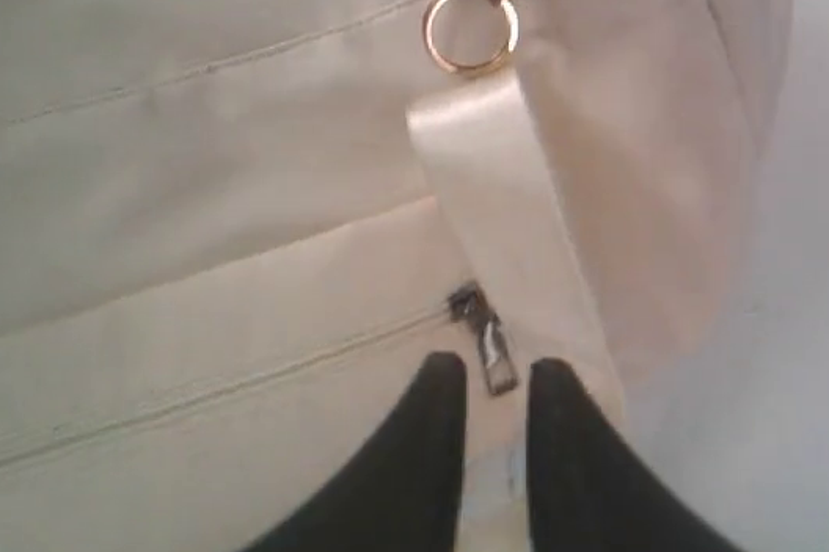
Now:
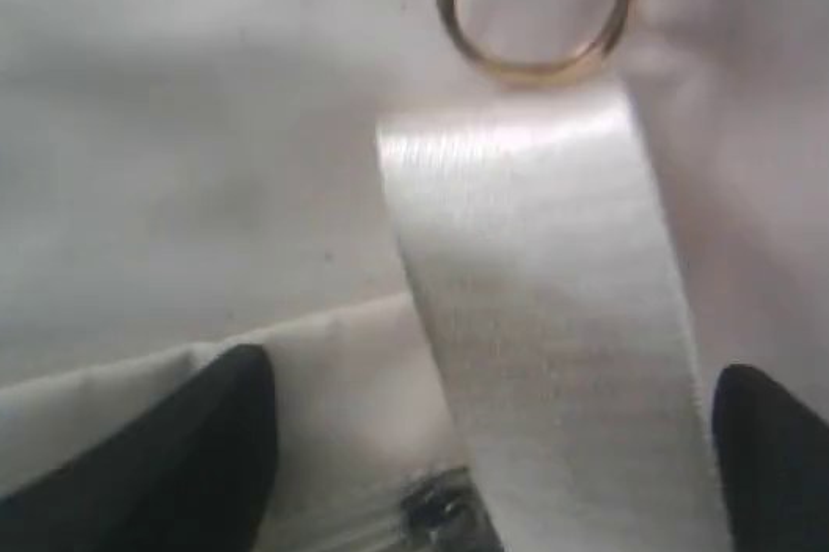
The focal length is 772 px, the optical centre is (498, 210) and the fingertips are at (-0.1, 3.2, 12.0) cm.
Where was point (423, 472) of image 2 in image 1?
[454, 284]
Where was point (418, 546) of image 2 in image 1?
[458, 319]
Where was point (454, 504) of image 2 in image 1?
[471, 299]
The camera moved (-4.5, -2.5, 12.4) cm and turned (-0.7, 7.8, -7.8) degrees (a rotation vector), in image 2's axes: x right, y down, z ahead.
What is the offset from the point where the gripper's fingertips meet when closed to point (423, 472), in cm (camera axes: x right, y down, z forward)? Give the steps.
Same point in image 1: (454, 284)
Lens distortion: small
With the camera's turn undone = (454, 284) rotated by (0.7, -7.8, 7.8) degrees = (338, 262)
Parallax in y = 262 - 472 = -210 px
Pixels from centre = 262 - 210 = 52 px
Depth = (focal length · move down - pixels from centre · move ahead) / parallax = (772 · (-2.5) - 52 · 12.4) / (-210) = (-1930 - 644.8) / (-210) = -2574.8 / (-210) = 12.3 cm
Right of the camera = (x - centre x) · depth / focal length = (423 - 498) · 12.3 / 772 = -1.2 cm
Down from the camera = (y - centre y) · depth / focal length = (472 - 210) · 12.3 / 772 = 4.2 cm
Offset = (right, down, depth) - fingertips = (-1.2, 4.2, 12.3) - (-0.1, 3.2, 12.0) = (-1.1, 1.0, 0.3) cm
Would the fingertips close on that exact spot? maybe
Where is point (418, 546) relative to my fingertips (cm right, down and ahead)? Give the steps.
Same point in image 1: (458, 319)
Lens distortion: small
With the camera's turn undone = (458, 319) rotated by (0.7, -7.8, 7.8) degrees = (338, 297)
Parallax in y = 297 - 546 = -249 px
Pixels from centre = 297 - 210 = 87 px
Depth = (focal length · move down - pixels from centre · move ahead) / parallax = (772 · (-2.5) - 87 · 12.4) / (-249) = (-1930 - 1078.8) / (-249) = -3008.8 / (-249) = 12.1 cm
Right of the camera = (x - centre x) · depth / focal length = (418 - 498) · 12.1 / 772 = -1.3 cm
Down from the camera = (y - centre y) · depth / focal length = (546 - 210) · 12.1 / 772 = 5.3 cm
Offset = (right, down, depth) - fingertips = (-1.3, 5.3, 12.1) - (-0.1, 3.2, 12.0) = (-1.2, 2.1, 0.1) cm
Would the fingertips close on that exact spot? no
